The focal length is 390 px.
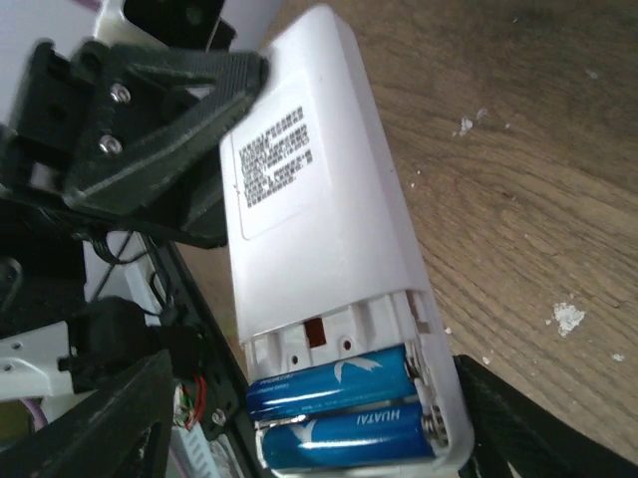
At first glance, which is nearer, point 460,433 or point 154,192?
point 460,433

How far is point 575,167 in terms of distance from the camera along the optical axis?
256mm

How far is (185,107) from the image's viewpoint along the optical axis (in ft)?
0.53

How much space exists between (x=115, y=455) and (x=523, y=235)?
272 millimetres

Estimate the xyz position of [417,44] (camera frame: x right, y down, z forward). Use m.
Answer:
(0.094, -0.182, 0.361)

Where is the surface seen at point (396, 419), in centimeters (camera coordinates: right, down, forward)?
(1.6, 3.6, 7.7)

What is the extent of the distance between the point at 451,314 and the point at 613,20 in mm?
229

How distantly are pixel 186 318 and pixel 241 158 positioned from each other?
419 mm

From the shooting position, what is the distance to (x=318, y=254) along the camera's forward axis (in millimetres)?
94

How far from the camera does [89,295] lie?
0.70 m

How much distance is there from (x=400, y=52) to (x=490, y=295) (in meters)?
0.24

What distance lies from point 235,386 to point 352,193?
14.81 inches

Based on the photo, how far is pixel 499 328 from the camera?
26.7 cm

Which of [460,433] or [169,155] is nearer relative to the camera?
[460,433]

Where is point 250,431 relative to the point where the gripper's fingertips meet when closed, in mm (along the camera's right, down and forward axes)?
(-69, 162, 298)

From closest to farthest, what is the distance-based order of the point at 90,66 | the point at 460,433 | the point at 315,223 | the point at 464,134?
the point at 460,433
the point at 315,223
the point at 90,66
the point at 464,134

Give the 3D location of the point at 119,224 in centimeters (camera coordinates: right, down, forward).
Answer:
(-8.4, -0.6, 16.5)

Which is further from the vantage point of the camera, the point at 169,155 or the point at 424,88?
the point at 424,88

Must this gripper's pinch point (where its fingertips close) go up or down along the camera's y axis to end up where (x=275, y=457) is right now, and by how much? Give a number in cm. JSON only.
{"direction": "down", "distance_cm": 1.8}

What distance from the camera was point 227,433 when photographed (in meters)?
0.41

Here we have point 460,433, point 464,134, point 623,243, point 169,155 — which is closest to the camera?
point 460,433

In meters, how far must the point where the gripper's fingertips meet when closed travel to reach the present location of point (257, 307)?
0.03

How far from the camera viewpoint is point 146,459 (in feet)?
0.27

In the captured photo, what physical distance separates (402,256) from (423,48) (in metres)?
0.33

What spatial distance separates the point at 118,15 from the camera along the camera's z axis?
0.17 m

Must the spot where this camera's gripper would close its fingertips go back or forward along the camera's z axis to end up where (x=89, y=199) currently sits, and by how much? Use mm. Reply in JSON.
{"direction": "forward", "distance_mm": 44}

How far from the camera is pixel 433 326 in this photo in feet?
0.28
